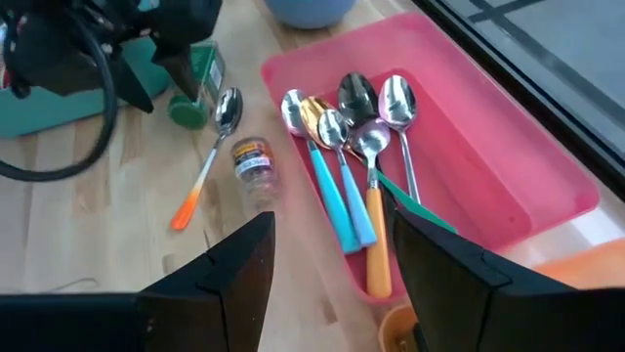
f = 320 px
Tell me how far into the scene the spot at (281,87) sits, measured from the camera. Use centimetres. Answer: 34.9 cm from the camera.
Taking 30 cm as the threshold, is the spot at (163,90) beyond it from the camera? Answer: yes
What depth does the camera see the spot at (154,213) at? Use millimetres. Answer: Somewhere near 321 mm.
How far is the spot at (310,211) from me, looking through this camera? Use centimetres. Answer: Looks like 30.5 cm.
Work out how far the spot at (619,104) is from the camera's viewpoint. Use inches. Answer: About 52.5 in from the camera.
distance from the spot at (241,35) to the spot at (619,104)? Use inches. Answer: I get 65.3 in.
